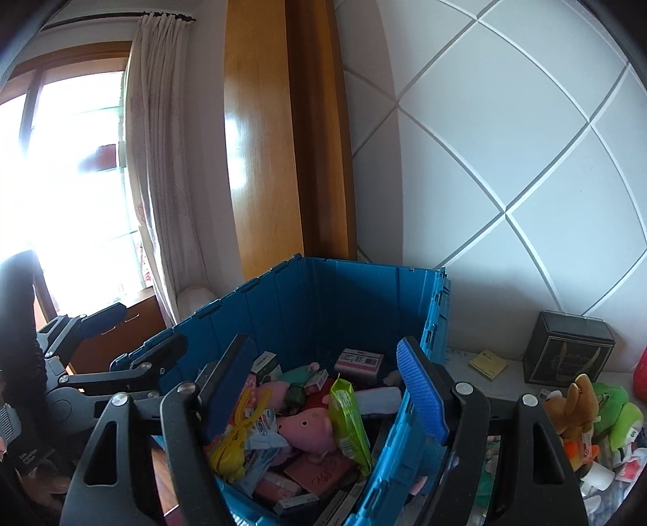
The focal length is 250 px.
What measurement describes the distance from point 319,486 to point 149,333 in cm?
131.0

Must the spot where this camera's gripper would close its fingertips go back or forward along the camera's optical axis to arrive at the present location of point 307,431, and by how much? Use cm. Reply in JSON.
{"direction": "forward", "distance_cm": 22.6}

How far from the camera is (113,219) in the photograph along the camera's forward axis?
1.036 meters

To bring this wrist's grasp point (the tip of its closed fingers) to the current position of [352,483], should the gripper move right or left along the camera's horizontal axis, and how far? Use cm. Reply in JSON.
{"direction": "right", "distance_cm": 5.1}

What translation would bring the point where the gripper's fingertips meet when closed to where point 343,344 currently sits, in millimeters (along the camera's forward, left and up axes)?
(601, -62, -175)

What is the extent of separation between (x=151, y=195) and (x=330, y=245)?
876 millimetres

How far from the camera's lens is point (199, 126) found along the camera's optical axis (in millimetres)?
1063

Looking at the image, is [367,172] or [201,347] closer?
[201,347]

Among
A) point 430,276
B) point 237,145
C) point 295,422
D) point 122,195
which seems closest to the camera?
point 295,422

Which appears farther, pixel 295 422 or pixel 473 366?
pixel 473 366

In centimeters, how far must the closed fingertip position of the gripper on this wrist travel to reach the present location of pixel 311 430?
32.0

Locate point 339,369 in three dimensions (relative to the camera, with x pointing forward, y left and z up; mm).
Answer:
(620, -42, -250)

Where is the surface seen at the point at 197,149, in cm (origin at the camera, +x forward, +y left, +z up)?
(112.2, 69.7, 69.0)

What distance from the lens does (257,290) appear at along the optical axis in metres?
0.549

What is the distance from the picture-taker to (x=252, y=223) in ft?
2.611

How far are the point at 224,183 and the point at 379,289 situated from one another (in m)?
0.925

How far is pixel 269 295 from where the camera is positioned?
58.3cm

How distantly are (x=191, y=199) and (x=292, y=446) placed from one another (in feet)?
4.540

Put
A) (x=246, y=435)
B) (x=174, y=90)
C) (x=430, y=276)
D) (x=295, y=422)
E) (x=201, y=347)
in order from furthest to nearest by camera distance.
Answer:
(x=174, y=90) > (x=430, y=276) > (x=201, y=347) > (x=295, y=422) > (x=246, y=435)

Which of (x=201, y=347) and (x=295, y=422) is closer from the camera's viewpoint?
(x=295, y=422)

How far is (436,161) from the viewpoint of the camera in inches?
22.51

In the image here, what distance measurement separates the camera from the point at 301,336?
0.702 metres

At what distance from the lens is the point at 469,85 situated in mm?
428

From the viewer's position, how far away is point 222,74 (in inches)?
34.67

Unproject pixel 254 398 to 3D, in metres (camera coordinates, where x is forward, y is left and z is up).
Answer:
(0.426, 0.132, -0.240)

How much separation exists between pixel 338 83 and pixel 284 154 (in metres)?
0.260

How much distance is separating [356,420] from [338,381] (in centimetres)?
7.1
